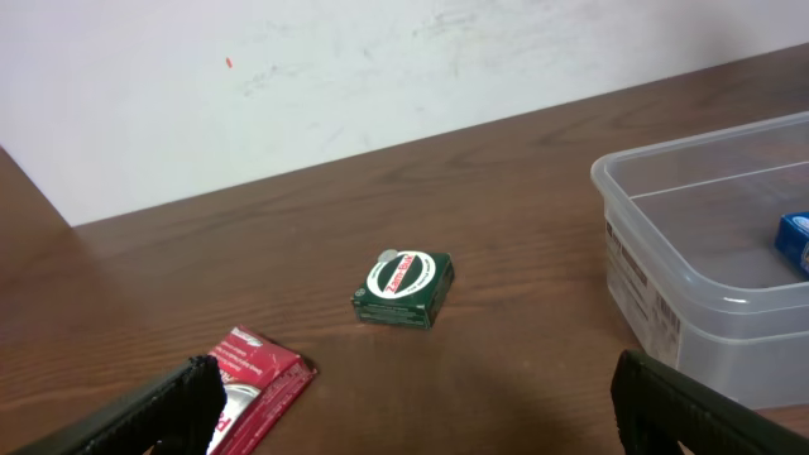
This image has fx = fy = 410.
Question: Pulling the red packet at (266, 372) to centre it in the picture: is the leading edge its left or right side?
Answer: Right.

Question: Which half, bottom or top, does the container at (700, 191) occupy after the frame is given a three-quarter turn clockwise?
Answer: Top.

